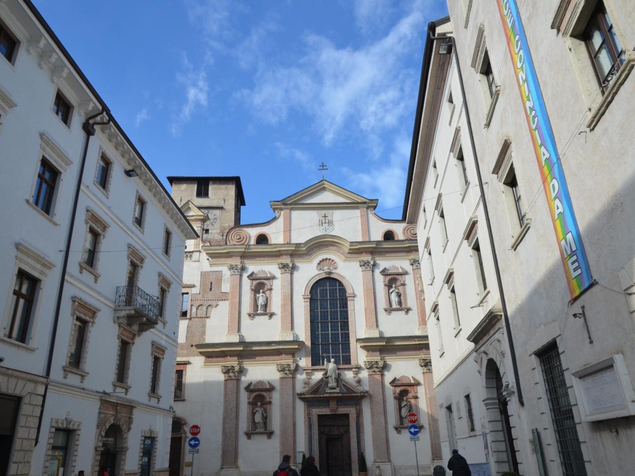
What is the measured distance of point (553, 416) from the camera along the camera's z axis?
9256 mm

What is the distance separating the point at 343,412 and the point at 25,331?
1952 cm

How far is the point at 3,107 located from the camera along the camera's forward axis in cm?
1221

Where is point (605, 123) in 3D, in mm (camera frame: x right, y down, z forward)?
(3630, -1450, 6458)

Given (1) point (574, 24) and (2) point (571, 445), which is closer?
(1) point (574, 24)

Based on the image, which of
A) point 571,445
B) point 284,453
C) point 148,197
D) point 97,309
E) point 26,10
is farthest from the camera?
point 284,453

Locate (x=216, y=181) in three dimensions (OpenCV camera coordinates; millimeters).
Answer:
(-7339, -4091, 37713)

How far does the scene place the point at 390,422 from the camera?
93.7 feet

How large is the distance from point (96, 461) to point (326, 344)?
16.7m

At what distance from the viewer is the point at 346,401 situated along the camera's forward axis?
2890 centimetres

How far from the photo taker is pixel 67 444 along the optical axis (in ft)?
47.8

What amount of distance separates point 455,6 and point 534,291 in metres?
8.57

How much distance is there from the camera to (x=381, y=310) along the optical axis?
3133cm

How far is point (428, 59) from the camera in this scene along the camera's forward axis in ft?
52.3

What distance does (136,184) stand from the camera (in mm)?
20036

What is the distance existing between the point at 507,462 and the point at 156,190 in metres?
16.1

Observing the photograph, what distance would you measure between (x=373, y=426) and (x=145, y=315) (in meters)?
15.8

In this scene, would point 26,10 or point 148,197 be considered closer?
point 26,10

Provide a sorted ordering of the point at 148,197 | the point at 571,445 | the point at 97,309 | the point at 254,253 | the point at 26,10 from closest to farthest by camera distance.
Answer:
the point at 571,445 → the point at 26,10 → the point at 97,309 → the point at 148,197 → the point at 254,253

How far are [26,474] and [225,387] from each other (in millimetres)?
17217

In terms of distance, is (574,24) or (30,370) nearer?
(574,24)

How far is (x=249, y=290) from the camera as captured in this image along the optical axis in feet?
105

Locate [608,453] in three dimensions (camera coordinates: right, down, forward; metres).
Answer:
(3.96, 2.93, 6.97)
